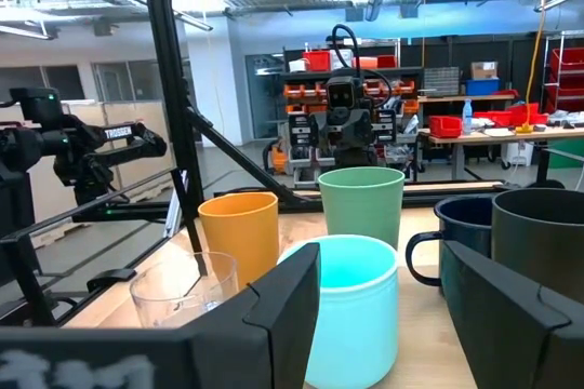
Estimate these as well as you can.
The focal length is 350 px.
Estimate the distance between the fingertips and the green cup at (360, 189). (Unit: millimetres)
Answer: 202mm.
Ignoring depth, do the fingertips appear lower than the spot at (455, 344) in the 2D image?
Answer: No.
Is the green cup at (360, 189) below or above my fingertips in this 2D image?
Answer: In the 2D image, the green cup at (360, 189) is above the fingertips.
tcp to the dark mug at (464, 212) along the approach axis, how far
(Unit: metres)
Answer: The dark mug at (464, 212) is 0.255m ahead.
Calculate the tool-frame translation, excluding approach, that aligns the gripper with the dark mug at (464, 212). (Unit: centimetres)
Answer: Move 11.8cm to the right and 9.5cm down.
